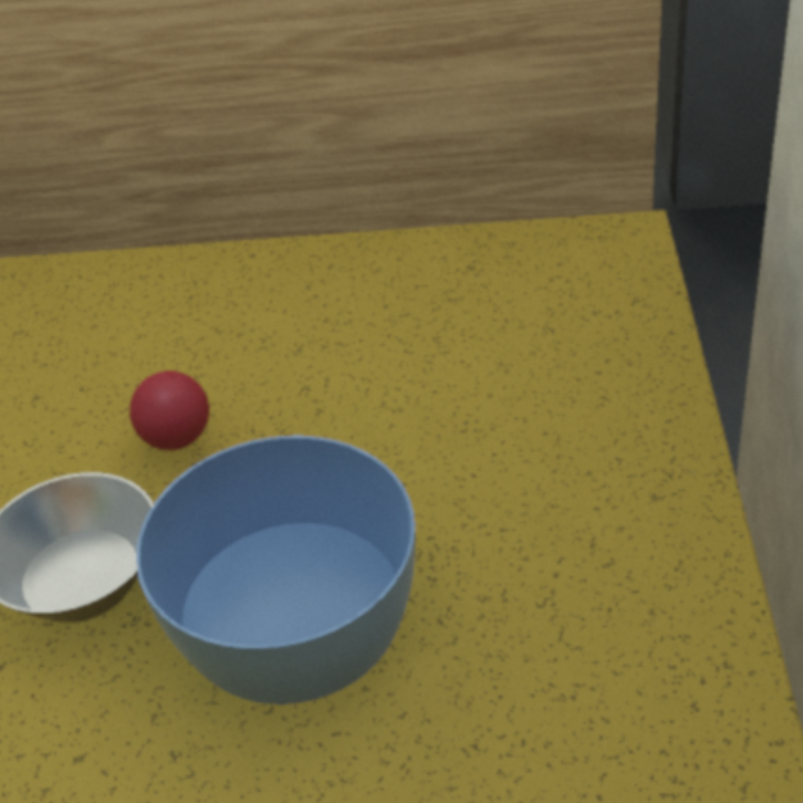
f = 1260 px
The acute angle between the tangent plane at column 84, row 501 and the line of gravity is 30°.
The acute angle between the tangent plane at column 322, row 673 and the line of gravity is 12°.
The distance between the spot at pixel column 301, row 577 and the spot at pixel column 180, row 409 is 15.4 cm.
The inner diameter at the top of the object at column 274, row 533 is 15.9 cm.
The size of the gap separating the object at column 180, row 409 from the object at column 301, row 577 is 8.1 cm.
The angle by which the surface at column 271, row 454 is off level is 86°.
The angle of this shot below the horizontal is 42°.
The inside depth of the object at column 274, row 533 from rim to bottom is 6.6 cm.
